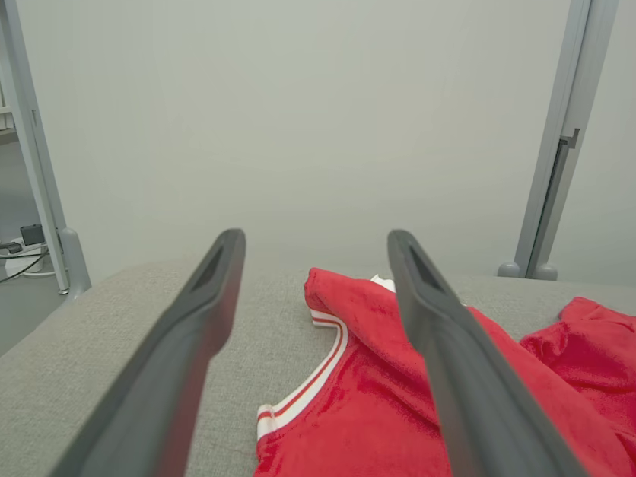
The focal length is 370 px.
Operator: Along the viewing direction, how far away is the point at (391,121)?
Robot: 25.1 inches
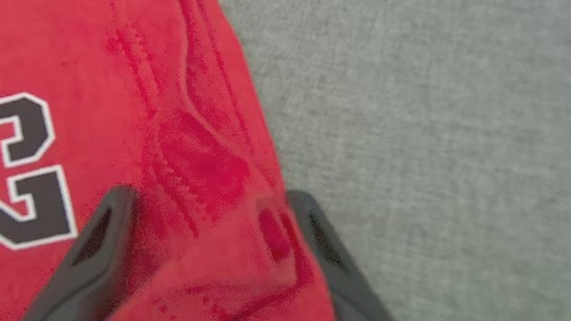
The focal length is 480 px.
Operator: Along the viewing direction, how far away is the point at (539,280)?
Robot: 3.9 inches
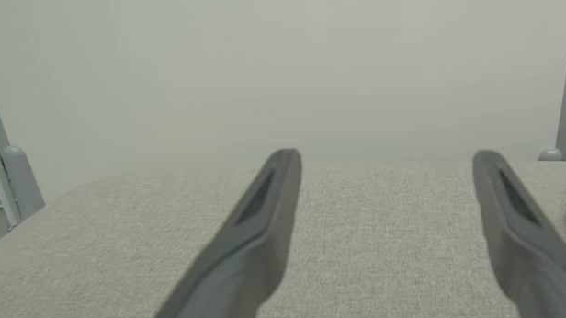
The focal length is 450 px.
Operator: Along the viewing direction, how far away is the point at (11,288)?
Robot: 14.7 inches
